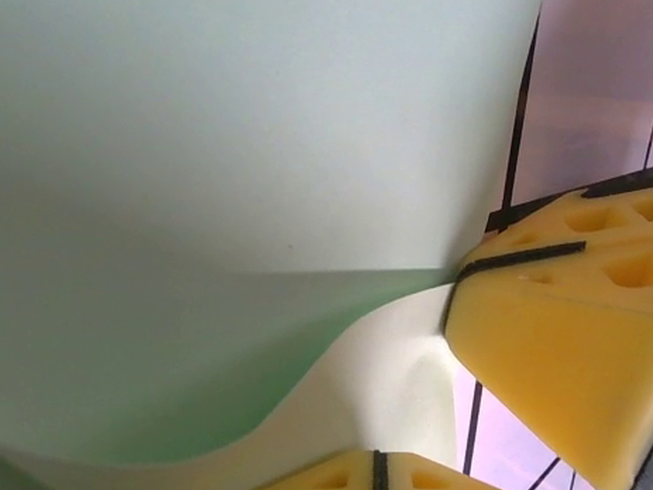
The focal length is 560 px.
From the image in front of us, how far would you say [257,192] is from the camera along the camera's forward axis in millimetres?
65

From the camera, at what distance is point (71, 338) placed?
0.053 m

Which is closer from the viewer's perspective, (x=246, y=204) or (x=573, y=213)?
(x=246, y=204)

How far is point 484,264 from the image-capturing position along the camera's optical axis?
0.320 ft

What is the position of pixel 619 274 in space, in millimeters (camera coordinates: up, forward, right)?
(-5, 89, 49)

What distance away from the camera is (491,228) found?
109 millimetres

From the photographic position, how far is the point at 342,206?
0.076 m

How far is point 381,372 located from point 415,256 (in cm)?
2.0

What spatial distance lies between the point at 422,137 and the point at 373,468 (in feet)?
0.164

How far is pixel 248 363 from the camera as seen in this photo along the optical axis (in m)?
0.070

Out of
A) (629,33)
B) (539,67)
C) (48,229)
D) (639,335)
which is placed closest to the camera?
(48,229)

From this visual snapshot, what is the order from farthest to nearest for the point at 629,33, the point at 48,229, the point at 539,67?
the point at 629,33 → the point at 539,67 → the point at 48,229

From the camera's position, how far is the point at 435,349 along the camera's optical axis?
0.104 metres

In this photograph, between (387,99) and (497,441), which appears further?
(497,441)

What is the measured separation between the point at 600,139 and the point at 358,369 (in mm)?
98

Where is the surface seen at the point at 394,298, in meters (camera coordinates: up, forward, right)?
(-0.009, 0.090, 0.011)

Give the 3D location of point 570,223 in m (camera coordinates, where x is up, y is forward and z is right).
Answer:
(0.004, 0.108, 0.049)

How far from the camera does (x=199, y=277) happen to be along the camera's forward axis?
62 millimetres

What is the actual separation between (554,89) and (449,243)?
0.044 m

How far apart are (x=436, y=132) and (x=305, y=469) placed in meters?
0.055

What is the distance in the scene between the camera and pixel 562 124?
122mm

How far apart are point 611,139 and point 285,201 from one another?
0.118m

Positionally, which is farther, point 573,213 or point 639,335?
point 573,213
